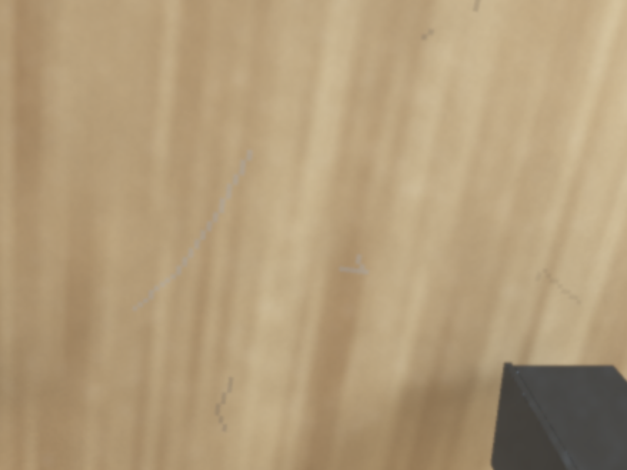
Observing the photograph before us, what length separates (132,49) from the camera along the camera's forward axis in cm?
7.8

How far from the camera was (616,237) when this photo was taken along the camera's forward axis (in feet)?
0.303

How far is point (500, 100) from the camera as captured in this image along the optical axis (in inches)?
3.30

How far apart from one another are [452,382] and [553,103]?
0.046 metres

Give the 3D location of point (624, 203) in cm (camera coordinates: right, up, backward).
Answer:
(4.6, 0.5, -9.0)

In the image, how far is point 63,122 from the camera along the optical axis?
81 millimetres

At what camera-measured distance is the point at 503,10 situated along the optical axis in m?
0.080

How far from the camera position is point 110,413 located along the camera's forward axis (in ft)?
0.322

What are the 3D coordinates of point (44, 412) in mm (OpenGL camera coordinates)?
(-43, -28, -97)

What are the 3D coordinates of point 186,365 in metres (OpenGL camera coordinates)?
(-0.020, -0.020, -0.096)

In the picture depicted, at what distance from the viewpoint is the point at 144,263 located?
0.089 m

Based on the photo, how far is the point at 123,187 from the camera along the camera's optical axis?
85 mm

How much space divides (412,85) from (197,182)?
0.108ft

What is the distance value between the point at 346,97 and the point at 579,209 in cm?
3.9

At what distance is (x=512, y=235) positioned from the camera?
91mm
